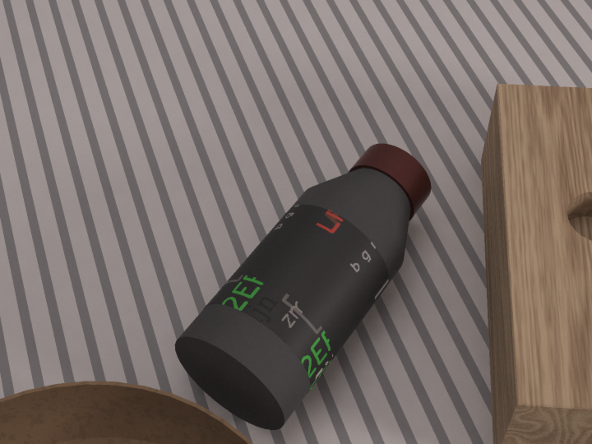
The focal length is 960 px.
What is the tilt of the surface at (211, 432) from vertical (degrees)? 10
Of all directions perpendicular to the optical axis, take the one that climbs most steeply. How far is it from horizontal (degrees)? 37
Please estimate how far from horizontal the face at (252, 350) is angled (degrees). 18
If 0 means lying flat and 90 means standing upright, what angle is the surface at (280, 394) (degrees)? 62
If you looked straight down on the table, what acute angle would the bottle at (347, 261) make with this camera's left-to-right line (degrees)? 56
